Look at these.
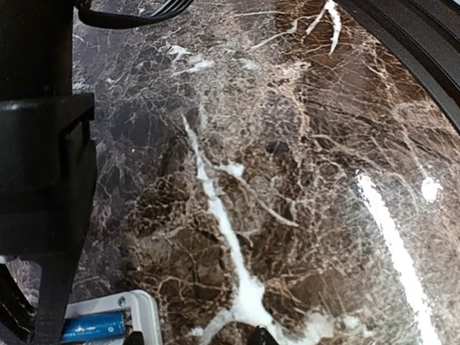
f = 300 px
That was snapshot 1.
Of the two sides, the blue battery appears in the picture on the left.
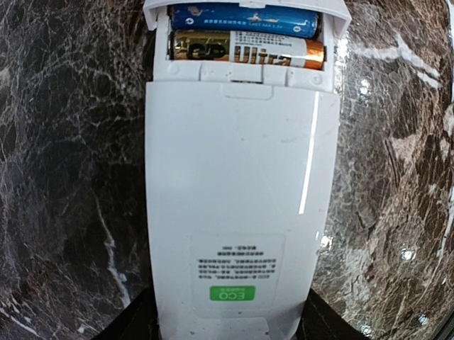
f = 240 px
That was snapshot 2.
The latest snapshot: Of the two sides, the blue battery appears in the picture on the right.
